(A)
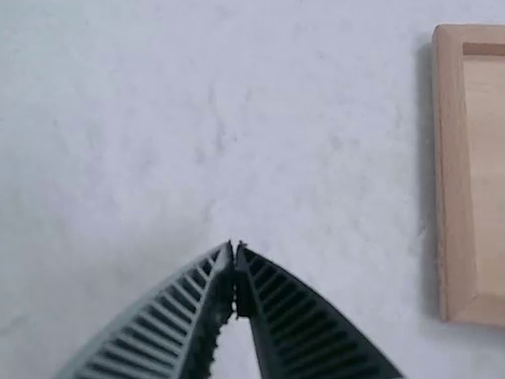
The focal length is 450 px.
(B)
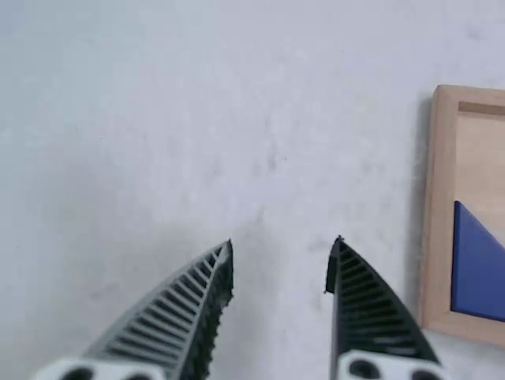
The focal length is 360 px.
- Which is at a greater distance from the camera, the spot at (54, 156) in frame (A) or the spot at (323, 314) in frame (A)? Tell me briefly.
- I think the spot at (54, 156) in frame (A).
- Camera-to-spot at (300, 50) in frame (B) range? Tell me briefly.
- Roughly 19.2 cm.
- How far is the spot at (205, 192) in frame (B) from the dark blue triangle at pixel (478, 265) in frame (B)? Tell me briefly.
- Close to 11.7 cm.
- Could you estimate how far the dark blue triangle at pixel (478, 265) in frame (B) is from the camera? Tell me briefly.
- About 14.0 cm from the camera.
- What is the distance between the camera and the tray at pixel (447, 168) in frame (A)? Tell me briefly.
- 17.8 cm, roughly.
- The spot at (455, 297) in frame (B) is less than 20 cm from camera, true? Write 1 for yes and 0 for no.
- 1
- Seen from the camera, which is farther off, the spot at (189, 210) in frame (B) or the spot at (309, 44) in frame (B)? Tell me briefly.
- It would be the spot at (309, 44) in frame (B).
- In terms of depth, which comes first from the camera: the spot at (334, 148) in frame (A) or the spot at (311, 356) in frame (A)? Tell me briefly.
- The spot at (311, 356) in frame (A) is in front.
